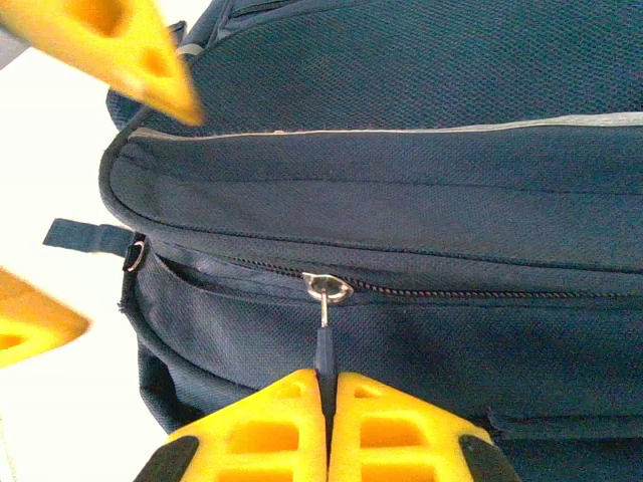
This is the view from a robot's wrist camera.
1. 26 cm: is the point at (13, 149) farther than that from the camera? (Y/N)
Y
